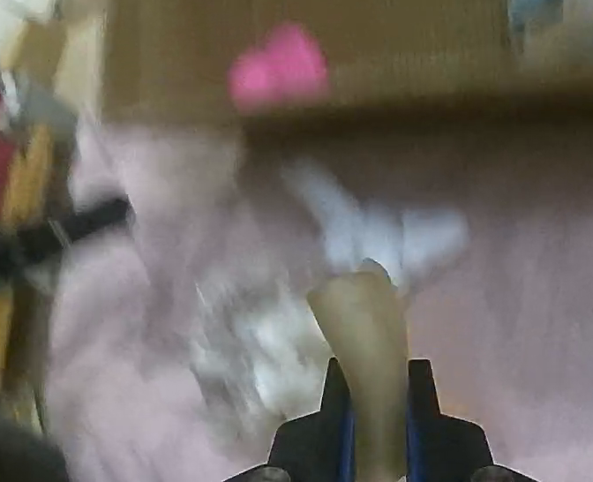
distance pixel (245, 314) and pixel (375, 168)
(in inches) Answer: Close to 3.4 in.
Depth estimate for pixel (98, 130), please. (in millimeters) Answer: 454 mm.
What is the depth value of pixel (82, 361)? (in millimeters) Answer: 356 mm.
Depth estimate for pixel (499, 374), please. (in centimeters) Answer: Its depth is about 17.9 cm.
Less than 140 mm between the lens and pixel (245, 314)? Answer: No.
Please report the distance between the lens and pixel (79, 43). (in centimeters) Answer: Somewhere near 200.6 cm.
